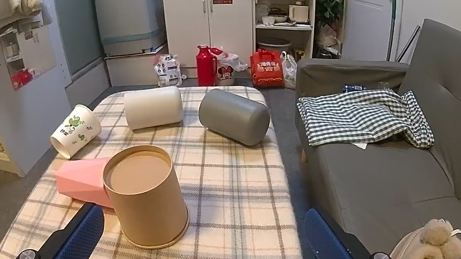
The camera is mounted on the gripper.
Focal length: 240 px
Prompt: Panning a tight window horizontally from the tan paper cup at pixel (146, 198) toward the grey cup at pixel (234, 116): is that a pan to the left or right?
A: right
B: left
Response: A

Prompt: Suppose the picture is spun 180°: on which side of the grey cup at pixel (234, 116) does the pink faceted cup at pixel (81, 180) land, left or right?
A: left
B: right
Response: B

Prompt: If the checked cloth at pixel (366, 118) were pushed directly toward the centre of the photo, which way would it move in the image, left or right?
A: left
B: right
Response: A

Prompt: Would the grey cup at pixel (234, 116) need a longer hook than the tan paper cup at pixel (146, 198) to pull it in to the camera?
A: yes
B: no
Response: A

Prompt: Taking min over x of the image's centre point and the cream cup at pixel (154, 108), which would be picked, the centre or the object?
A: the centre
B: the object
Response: B

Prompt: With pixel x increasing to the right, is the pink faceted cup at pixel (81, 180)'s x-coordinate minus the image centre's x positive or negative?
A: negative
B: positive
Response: A

